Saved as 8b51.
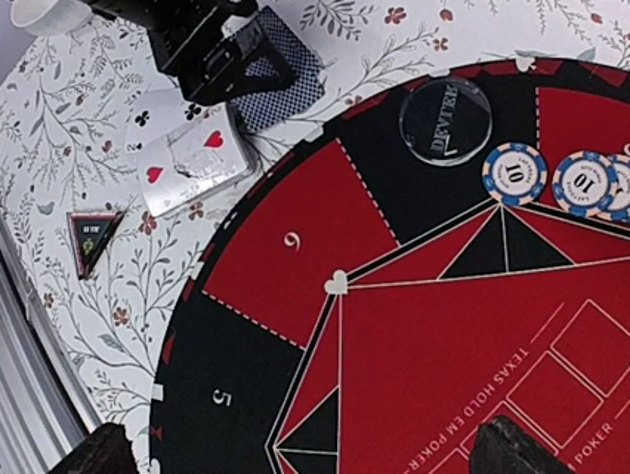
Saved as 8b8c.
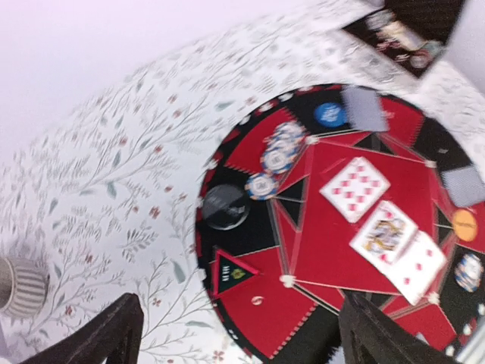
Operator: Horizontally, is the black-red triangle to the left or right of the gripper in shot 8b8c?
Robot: right
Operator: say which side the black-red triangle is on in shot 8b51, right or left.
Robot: left
